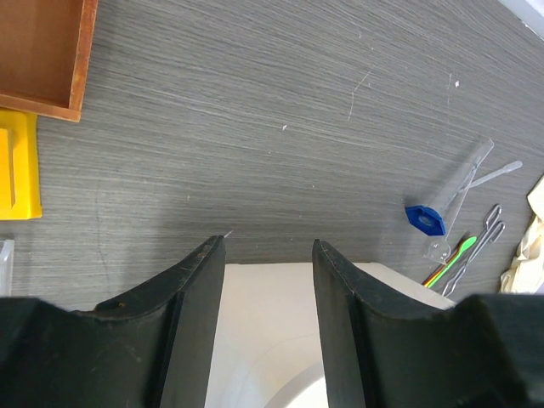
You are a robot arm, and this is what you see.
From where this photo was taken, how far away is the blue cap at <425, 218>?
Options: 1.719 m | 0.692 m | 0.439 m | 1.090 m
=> 0.439 m
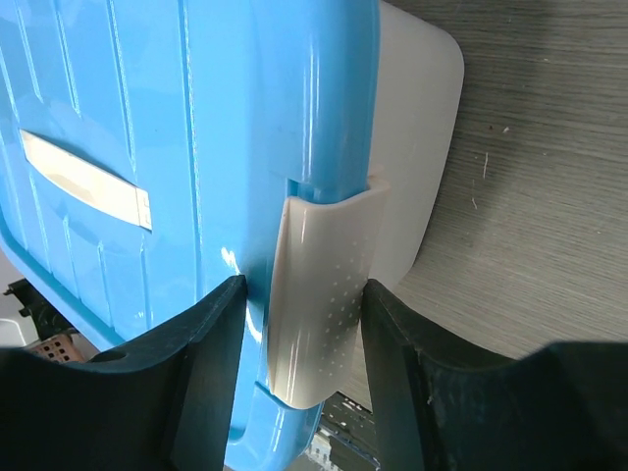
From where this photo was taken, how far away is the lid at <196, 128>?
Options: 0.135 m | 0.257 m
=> 0.135 m
